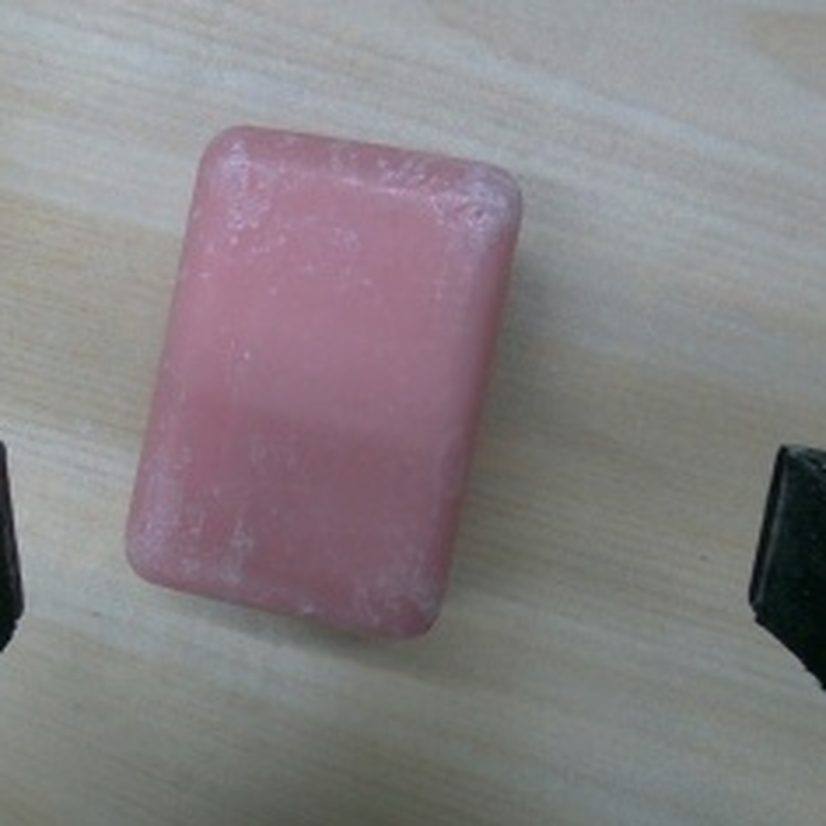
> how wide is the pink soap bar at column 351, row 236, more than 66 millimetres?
No
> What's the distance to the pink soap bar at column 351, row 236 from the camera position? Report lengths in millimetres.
Approximately 117 millimetres.
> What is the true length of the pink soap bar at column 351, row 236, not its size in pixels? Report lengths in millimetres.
Maybe 74 millimetres.
